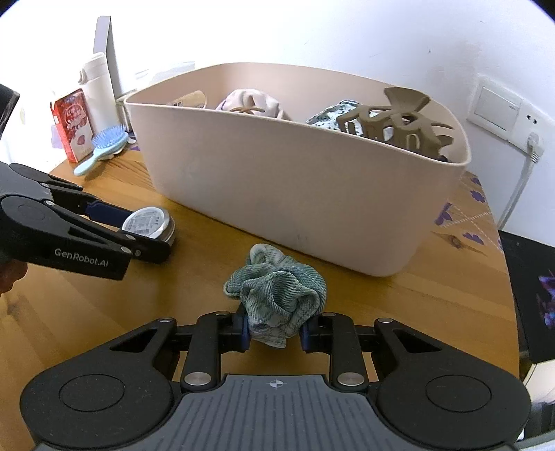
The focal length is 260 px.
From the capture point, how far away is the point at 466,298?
0.600 ft

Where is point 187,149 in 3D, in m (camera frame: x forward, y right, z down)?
(0.176, -0.065, -0.070)

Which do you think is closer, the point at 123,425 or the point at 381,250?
the point at 123,425

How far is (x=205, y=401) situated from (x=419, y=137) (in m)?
0.18

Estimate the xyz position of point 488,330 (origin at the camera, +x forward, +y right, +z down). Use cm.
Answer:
(15.9, 18.7, 7.5)

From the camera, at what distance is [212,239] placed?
0.23 m

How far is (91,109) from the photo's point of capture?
322mm

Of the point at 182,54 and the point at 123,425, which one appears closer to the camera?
the point at 123,425

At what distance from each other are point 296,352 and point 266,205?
10.2 centimetres

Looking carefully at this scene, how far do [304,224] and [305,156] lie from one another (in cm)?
5.6

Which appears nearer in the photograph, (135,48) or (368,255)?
(368,255)

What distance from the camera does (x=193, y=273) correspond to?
201mm

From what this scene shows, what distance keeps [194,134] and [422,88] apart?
1.151 ft

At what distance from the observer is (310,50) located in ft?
1.06

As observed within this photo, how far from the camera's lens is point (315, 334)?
3.73 inches

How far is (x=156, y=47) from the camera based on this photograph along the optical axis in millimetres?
396

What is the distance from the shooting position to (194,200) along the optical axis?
226mm

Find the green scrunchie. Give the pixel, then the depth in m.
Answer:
(278, 293), 0.109 m
